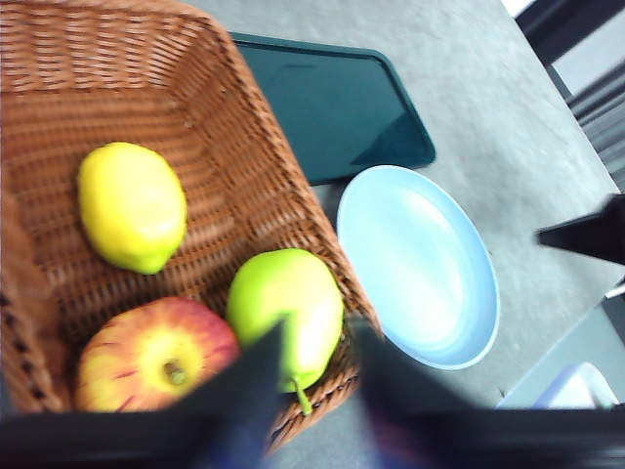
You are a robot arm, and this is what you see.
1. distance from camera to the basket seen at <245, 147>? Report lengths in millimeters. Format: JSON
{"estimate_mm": 326}
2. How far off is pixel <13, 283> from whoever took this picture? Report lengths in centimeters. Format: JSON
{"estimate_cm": 19}
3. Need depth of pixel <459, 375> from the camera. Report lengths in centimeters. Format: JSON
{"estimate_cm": 41}
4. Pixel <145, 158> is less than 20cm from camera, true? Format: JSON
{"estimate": false}
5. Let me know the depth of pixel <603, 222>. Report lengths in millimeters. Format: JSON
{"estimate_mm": 352}
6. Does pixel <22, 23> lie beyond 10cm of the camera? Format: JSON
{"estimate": true}
